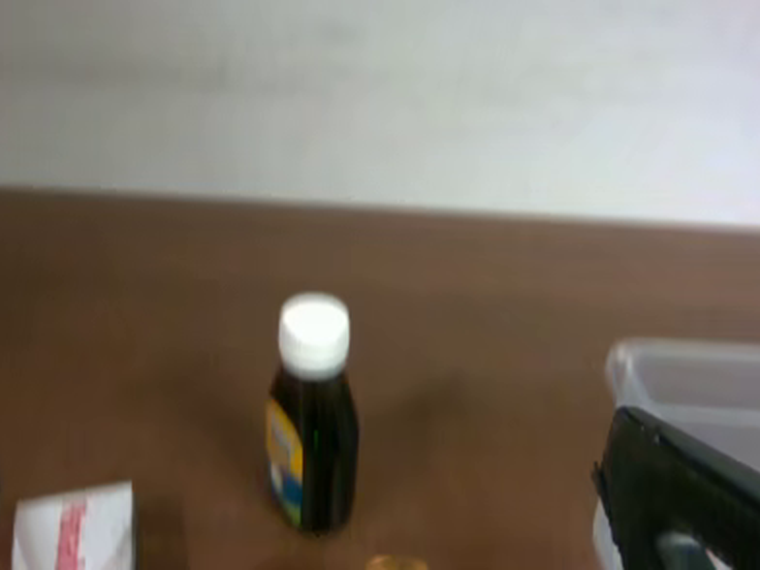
Query: How far into the scene is the dark bottle at (313, 423), counting from the camera?
Result: 27.0 cm
Query: What is the lateral distance, with direction, from the gripper tips to the white cap at (313, 311)?
Result: 0.4 cm right
Query: Depth to the white cap at (313, 311), please.
Result: 27.1 cm
Query: Need the left-right offset of the dark bottle at (313, 423) wrt the fingertips.
Result: 0.5 cm right
